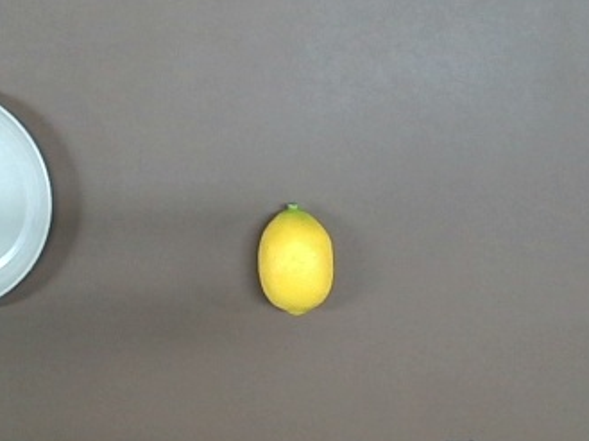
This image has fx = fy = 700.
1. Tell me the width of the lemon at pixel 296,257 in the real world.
6.0 centimeters, roughly.
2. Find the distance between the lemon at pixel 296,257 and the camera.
55.5 centimeters, roughly.
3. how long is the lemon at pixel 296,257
9.0 centimeters or so.
